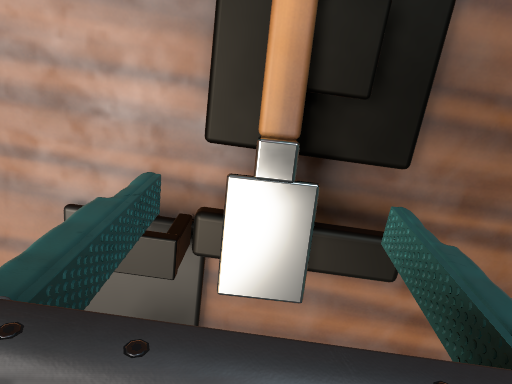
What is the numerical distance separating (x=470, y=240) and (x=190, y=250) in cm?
27.1

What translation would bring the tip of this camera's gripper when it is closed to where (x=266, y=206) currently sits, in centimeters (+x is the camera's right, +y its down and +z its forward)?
(-0.2, 0.1, 6.7)

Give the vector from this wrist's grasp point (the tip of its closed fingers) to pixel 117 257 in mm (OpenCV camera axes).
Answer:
(-67, 17, -57)

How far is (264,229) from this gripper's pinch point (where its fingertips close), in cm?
7.4

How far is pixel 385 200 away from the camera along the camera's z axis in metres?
0.343

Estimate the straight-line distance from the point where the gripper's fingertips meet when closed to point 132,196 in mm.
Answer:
78

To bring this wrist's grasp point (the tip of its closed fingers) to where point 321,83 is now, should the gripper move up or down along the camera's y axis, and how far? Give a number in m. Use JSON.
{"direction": "up", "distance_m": 0.088}

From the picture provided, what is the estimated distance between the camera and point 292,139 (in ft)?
0.846

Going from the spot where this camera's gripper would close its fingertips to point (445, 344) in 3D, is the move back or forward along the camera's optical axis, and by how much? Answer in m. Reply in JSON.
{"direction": "back", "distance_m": 0.076}

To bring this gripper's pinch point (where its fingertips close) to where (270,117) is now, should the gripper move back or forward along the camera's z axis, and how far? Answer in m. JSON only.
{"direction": "forward", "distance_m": 0.044}

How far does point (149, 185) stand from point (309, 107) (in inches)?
6.49

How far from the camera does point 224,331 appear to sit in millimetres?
76

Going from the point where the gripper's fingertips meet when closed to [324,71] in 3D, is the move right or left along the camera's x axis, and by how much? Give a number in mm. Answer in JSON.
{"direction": "right", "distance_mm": 39}

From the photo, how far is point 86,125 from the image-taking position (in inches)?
13.10

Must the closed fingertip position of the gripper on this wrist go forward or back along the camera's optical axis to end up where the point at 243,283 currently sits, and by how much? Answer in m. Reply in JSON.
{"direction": "forward", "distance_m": 0.082}

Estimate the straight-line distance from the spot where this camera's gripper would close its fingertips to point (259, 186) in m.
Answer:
0.066

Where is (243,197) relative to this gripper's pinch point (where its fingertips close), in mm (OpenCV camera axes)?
(-19, -6, 66)

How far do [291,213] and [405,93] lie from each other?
0.134 m

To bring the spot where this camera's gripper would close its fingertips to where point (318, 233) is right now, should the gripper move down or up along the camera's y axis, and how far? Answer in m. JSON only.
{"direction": "down", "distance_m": 0.023}

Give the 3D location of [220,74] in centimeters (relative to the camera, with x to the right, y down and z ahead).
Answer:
(-2.9, -9.5, 29.4)
